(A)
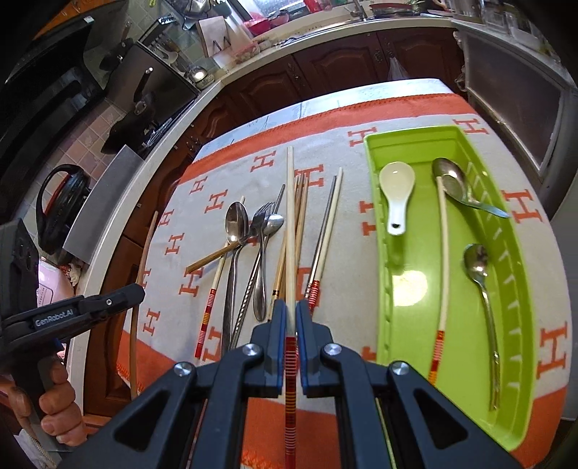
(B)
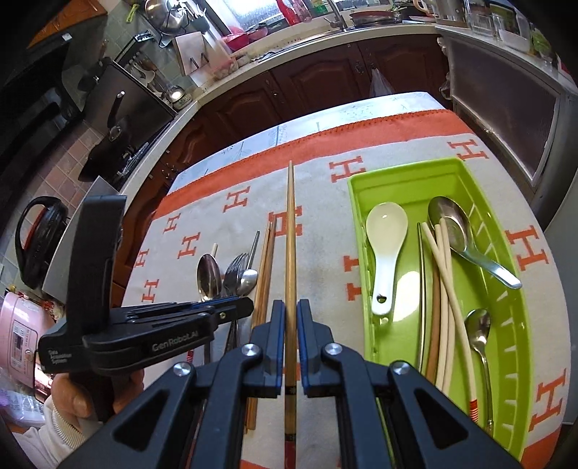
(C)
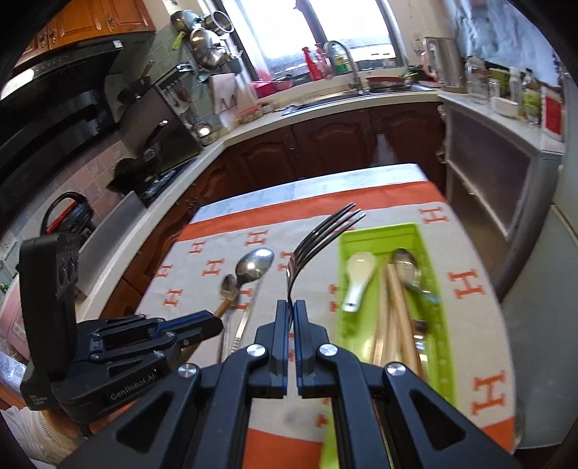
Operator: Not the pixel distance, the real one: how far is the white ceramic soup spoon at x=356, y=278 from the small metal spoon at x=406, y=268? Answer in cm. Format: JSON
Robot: {"answer_cm": 7.2}
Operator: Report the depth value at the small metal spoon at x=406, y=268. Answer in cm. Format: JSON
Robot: {"answer_cm": 26.7}
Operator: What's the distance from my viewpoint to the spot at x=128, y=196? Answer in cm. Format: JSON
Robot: {"answer_cm": 54.0}
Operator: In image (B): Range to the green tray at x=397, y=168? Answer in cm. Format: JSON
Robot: {"answer_cm": 17.4}
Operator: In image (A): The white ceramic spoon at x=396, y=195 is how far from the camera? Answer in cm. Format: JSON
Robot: {"answer_cm": 19.5}
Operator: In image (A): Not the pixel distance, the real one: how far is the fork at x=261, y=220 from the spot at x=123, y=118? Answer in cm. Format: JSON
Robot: {"answer_cm": 75.8}
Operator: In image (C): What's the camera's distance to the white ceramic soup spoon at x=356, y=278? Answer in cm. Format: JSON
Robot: {"answer_cm": 28.7}
